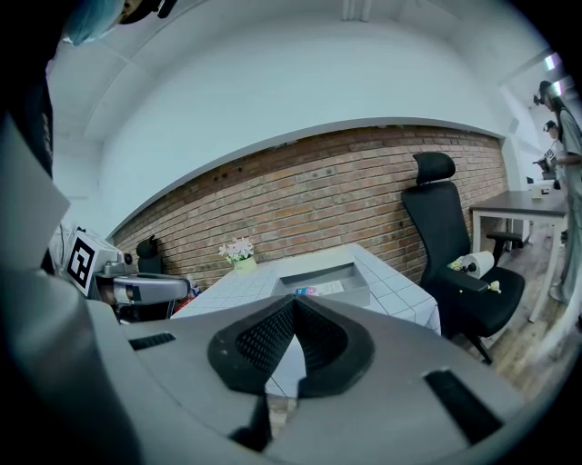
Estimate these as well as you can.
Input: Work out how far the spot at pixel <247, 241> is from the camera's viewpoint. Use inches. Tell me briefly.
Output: From the viewpoint of this photo, the spot at pixel <247, 241> is 31.6in away.
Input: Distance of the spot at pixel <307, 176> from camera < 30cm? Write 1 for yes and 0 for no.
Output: 0
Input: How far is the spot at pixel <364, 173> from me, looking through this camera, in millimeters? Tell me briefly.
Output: In this image, the depth of the spot at pixel <364, 173> is roughly 743mm.
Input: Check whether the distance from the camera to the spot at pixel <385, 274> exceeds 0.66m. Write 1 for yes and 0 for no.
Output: 0
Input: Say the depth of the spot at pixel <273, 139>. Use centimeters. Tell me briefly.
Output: The range from the camera to the spot at pixel <273, 139> is 67.0cm.
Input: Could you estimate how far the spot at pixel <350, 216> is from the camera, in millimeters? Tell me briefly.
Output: The spot at pixel <350, 216> sits 782mm from the camera.
